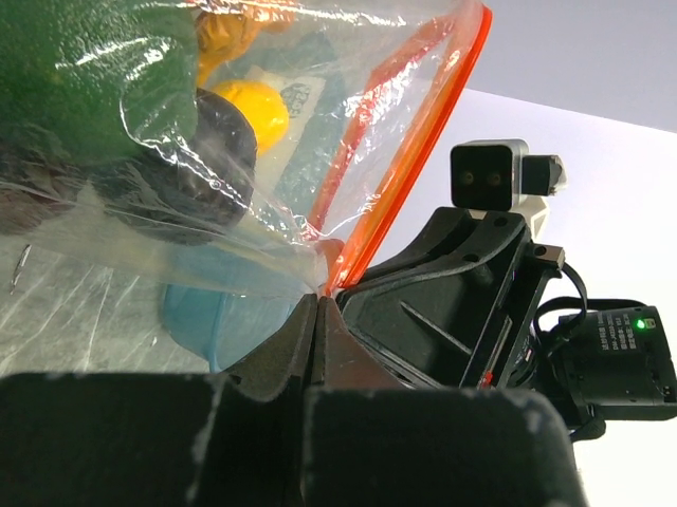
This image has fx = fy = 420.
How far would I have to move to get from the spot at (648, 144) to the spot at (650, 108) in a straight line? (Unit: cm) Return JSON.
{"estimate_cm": 7.2}

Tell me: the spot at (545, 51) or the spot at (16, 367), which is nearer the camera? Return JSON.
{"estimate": "spot at (16, 367)"}

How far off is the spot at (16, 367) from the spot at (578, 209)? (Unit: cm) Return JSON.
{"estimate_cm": 90.2}

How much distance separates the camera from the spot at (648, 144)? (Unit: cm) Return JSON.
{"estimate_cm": 81.0}

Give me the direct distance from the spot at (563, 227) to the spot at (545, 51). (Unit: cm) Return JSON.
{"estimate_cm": 33.2}

